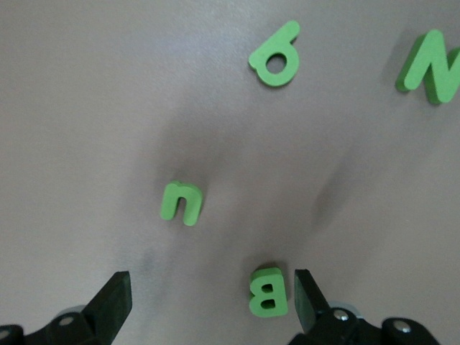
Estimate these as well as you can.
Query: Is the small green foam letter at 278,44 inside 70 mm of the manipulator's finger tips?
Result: No.
